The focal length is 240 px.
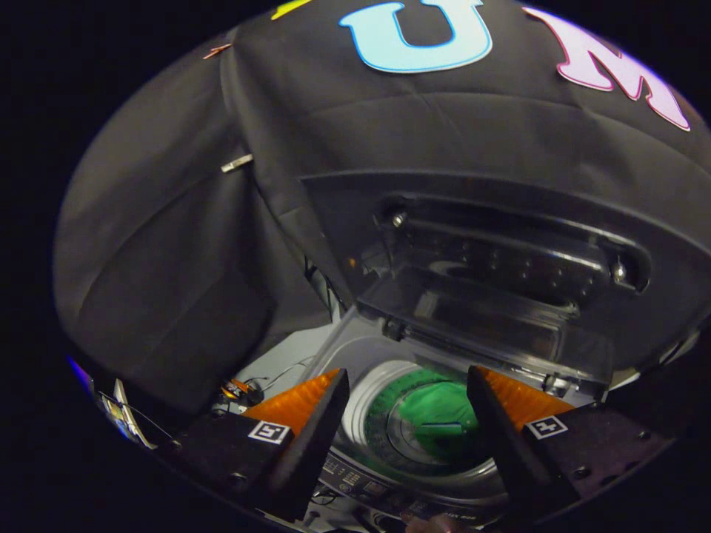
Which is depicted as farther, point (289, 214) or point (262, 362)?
point (262, 362)

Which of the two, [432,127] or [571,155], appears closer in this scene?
[571,155]

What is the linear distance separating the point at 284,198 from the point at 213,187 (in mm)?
265

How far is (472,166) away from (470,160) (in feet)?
0.058

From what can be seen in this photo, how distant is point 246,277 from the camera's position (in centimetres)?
88.7

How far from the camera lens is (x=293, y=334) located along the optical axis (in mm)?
1050

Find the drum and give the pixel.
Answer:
(372, 414)

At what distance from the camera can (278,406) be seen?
97mm

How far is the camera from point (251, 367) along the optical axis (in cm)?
97.1

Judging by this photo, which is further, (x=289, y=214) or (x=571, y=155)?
(x=289, y=214)

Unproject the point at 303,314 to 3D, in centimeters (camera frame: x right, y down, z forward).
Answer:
(-24.9, 25.1, 109.0)

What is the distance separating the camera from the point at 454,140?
0.397 meters

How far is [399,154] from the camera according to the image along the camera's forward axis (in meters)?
0.491

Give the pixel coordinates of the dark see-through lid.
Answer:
[513,266]

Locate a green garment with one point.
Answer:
(439, 422)

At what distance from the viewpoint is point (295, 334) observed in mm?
1046

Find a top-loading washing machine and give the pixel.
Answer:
(365, 355)

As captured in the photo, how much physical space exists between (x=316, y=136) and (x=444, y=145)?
0.338 metres

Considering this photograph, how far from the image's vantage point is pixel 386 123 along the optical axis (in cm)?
44.3

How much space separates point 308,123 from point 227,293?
2.356 ft

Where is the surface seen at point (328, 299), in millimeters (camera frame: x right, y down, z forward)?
(-126, 169, 1093)

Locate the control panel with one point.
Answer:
[358,477]
